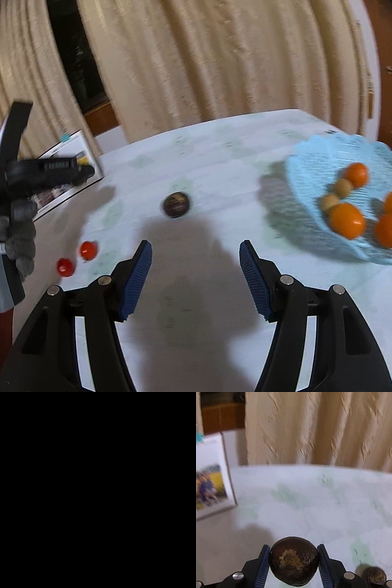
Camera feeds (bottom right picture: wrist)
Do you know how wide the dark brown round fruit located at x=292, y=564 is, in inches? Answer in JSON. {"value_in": 1.5}
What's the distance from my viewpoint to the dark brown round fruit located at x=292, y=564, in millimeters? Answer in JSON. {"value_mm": 103}
